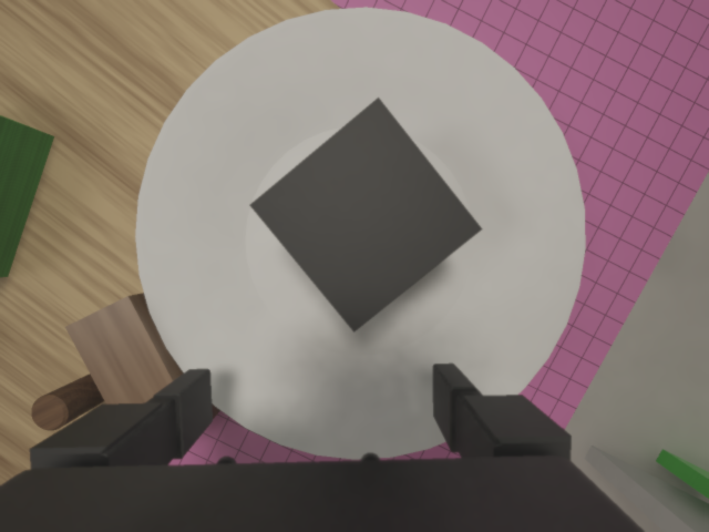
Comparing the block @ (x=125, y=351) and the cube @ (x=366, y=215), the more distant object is the block.
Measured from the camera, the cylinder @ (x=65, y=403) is 6 inches away.
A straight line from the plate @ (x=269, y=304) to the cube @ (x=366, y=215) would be 4 inches long.
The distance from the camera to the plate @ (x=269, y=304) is 7 inches.
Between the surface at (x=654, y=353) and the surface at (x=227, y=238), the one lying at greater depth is the surface at (x=654, y=353).
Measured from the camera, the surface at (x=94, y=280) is 7 inches away.
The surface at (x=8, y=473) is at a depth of 7 inches.
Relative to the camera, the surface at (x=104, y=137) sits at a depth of 7 inches.
